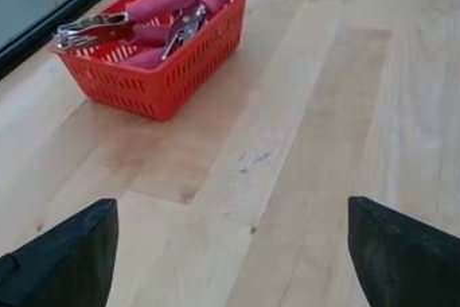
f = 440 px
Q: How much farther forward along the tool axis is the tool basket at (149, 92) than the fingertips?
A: 217 millimetres
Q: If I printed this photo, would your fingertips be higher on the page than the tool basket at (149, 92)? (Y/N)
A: N
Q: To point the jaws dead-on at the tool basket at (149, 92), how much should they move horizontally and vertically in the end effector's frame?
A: left 39 millimetres, then down 23 millimetres
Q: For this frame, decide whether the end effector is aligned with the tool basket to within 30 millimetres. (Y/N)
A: N
